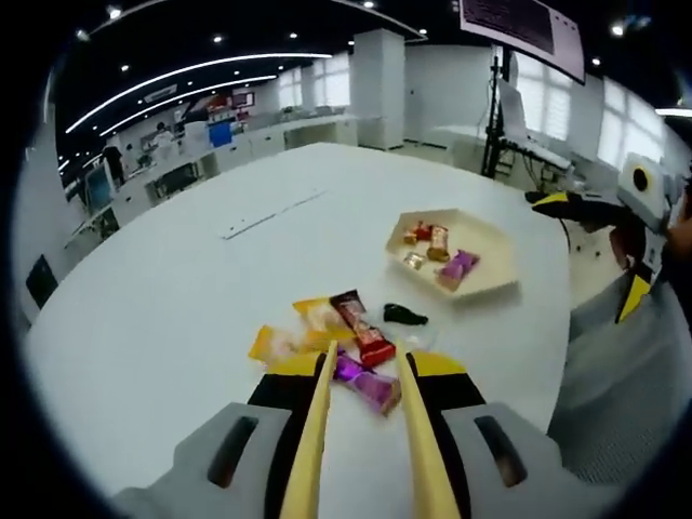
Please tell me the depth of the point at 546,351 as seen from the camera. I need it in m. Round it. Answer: 0.19
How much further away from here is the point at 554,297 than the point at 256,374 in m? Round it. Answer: 0.06
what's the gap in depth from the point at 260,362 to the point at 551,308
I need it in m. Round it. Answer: 0.03
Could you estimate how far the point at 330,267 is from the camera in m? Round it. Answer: 0.33
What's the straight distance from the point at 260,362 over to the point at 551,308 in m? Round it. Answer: 0.39
